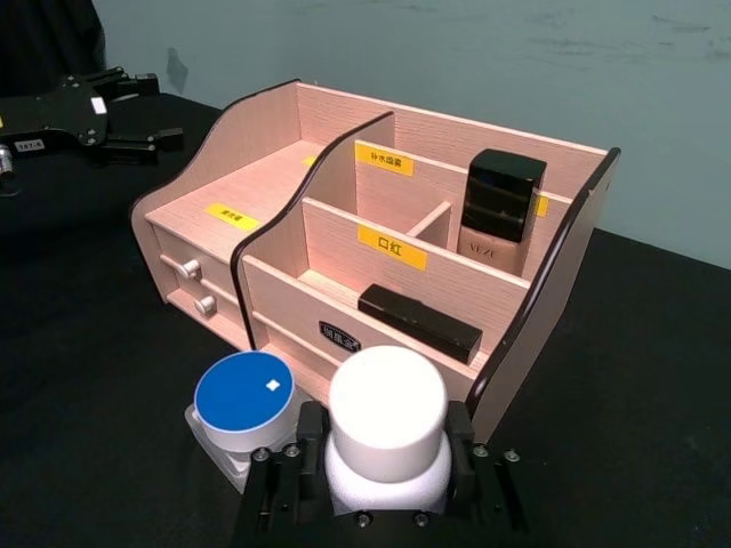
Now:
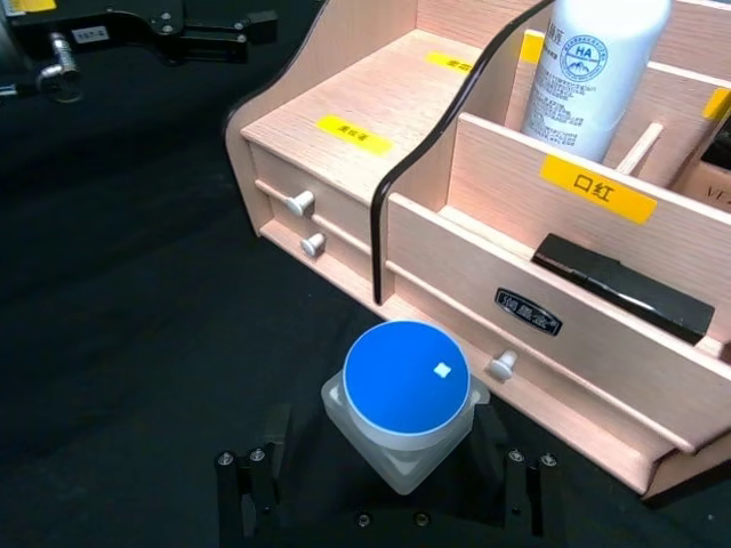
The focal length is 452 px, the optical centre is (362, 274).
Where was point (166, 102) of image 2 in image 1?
[105, 198]
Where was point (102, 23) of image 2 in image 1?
[39, 137]
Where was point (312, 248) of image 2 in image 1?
[202, 307]
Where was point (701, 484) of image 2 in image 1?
hidden
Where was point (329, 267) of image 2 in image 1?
[219, 324]
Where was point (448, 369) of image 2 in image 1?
[277, 384]
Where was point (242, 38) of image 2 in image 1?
[152, 147]
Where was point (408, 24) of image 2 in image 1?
[294, 136]
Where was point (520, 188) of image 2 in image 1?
[349, 251]
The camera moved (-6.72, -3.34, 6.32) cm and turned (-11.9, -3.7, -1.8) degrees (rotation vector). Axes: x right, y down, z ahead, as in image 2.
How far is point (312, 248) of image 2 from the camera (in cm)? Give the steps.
Same point in image 1: (202, 307)
Lens distortion: small
With the camera's turn undone = (202, 307) rotated by (11.9, 3.7, 1.8) degrees = (234, 208)
Parallax in x = 234 - 312 = -78 px
Pixels from centre = 234 - 362 = -128 px
Depth = (focal length × move right - pixels from centre × move ahead) / parallax = (452 × (-6.72) - (-128) × 6.32) / (-78) = (-3037.44 - (-808.96)) / (-78) = -2228.48 / (-78) = 28.6 cm
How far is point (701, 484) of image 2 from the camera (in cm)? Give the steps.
Same point in image 1: hidden, so can't triangulate
Estimated depth ≈ 16.8 cm
